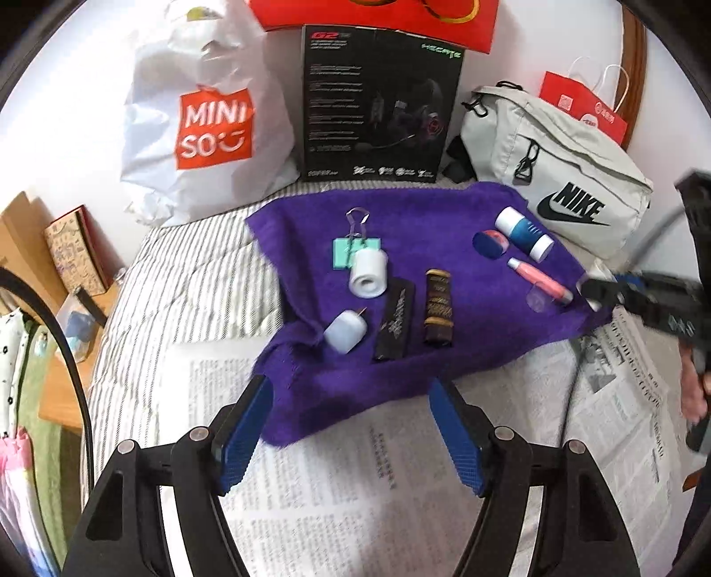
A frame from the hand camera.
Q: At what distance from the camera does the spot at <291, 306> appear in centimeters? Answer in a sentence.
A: It's roughly 18.9cm from the lens.
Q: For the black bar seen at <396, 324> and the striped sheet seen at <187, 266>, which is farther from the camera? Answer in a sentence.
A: It would be the striped sheet.
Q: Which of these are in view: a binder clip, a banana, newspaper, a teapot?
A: A binder clip and newspaper
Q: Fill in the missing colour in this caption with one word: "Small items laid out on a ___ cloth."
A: Purple
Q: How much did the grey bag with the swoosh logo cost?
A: I can't tell the bag's price from the photo.
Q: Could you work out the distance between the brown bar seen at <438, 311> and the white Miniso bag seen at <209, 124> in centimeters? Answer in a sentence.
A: The distance is about 28.0cm.
